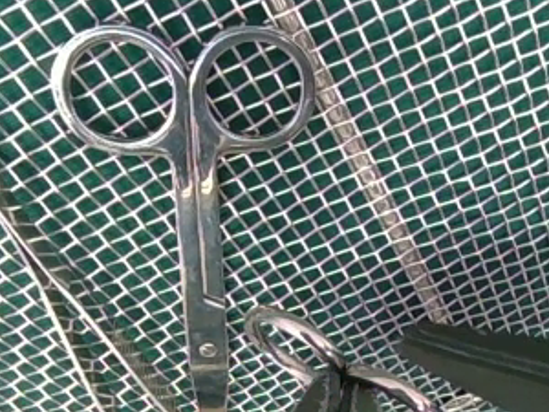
1. Find the depth of the surface at (x=204, y=44). A rough figure will do.
155 millimeters
2. If I'm looking through this camera, how far away is the surface at (x=37, y=350)? A rough figure will do.
198 millimeters
3. Now find how far the surface at (x=37, y=39) is from the surface at (x=37, y=350). A rough figure will do.
86 millimeters
4. Please tell me the depth of the surface at (x=8, y=185) as seen from the camera. A rough figure will do.
168 millimeters
